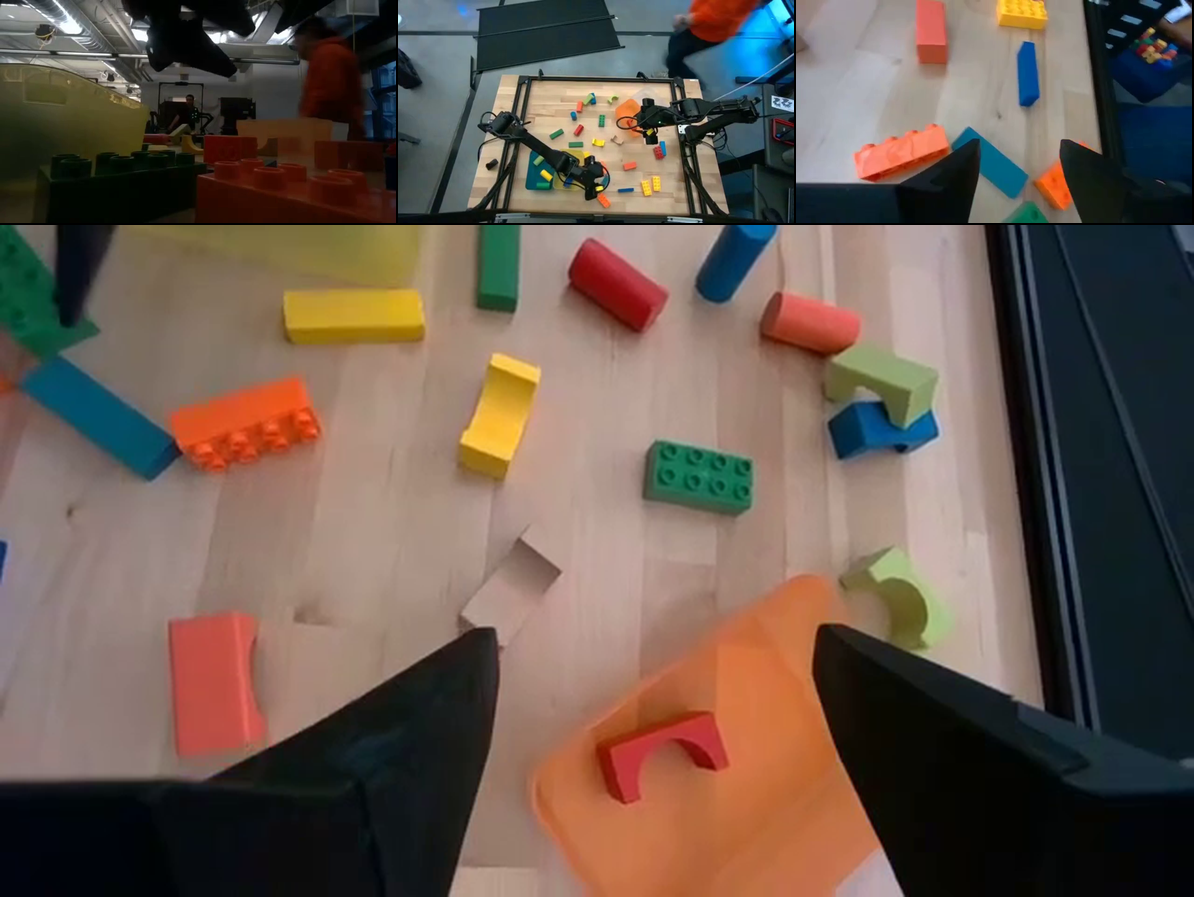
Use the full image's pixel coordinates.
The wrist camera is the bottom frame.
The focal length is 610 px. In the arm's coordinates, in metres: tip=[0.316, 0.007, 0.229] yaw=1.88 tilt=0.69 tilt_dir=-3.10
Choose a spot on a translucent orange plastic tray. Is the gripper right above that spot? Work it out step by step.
Translucent orange plastic tray: at (749, 740)
Spot straight below the gripper: (523, 721)
Error right in the picture ≈ 0.133 m
Error up in the picture ≈ -0.008 m
Picture right, in the arm's axes = (cos(yaw), sin(yaw)) = (cos(1.88), sin(1.88)) = (-0.304, 0.953)
Picture up, in the arm's axes = (-sin(yaw), cos(yaw)) = (-0.953, -0.304)
Move = error right × picture right + error up × picture up = 0.133 × (-0.304, 0.953) + (-0.008) × (-0.953, -0.304) = (-0.033, 0.129) m
Goal = tip + move = (0.316, 0.007) + (-0.033, 0.129) = (0.283, 0.136) m
Distance to move = √((-0.033)² + 0.129²) = 0.133 m
Lined up (within 0.02 m)? 0.133 ≥ 0.02, so no
